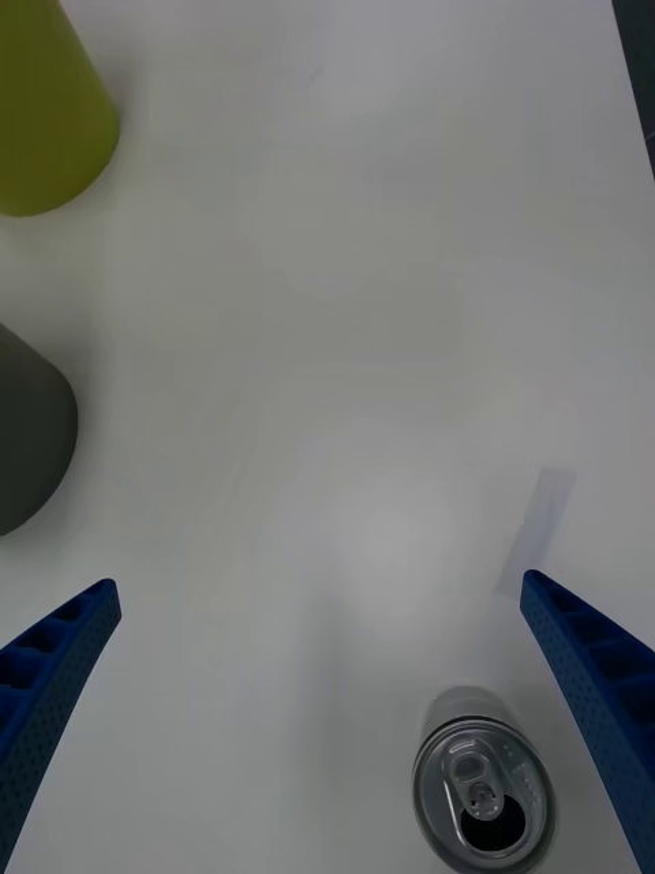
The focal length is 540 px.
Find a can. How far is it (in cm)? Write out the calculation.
Location: (476, 787)
Endpoints: (412, 780), (549, 780)
Span in the image = 549 − 412 = 137 px
True span ≈ 5.0 cm
Distance = focal length × true span ÷ span in the image = 540 × 5.0 ÷ 137 = 19.7 cm
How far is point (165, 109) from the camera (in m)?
0.490
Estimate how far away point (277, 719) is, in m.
0.316
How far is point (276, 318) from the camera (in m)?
0.399
